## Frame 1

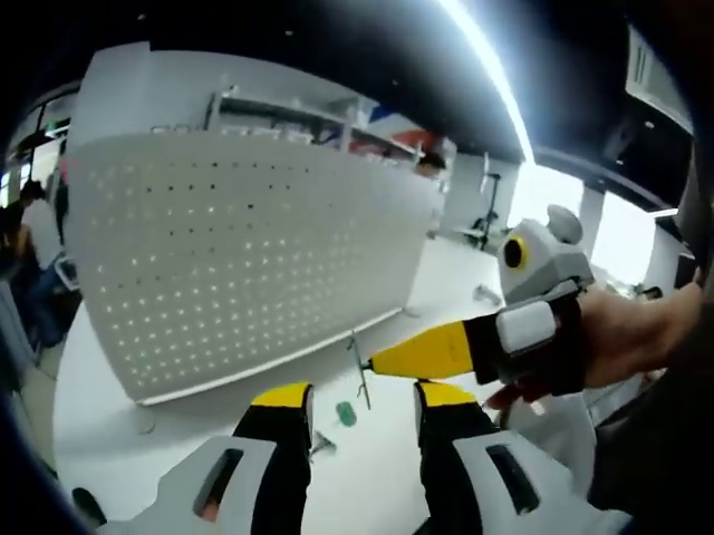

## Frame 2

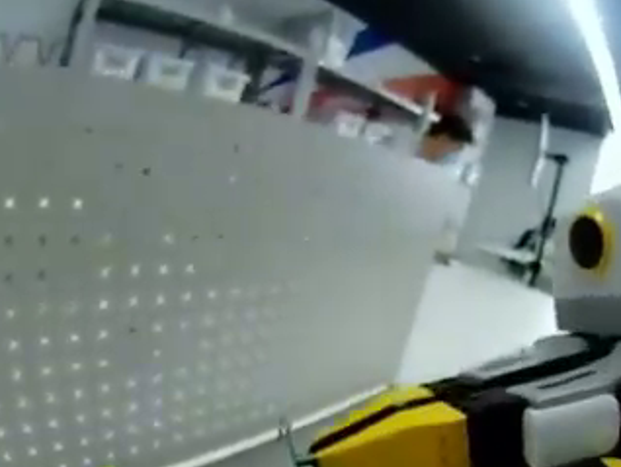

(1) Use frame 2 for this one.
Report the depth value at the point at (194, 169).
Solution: about 321 mm
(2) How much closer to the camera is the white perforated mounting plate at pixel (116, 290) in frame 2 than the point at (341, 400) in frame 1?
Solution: 53 mm
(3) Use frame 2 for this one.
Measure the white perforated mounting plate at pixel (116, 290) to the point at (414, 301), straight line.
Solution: about 474 mm
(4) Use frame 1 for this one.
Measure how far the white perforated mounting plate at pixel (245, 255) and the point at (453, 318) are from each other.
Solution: about 608 mm
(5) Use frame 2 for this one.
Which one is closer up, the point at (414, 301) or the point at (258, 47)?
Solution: the point at (414, 301)
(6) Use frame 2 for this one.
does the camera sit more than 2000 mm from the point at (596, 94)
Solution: yes
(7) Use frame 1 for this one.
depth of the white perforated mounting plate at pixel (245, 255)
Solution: about 287 mm
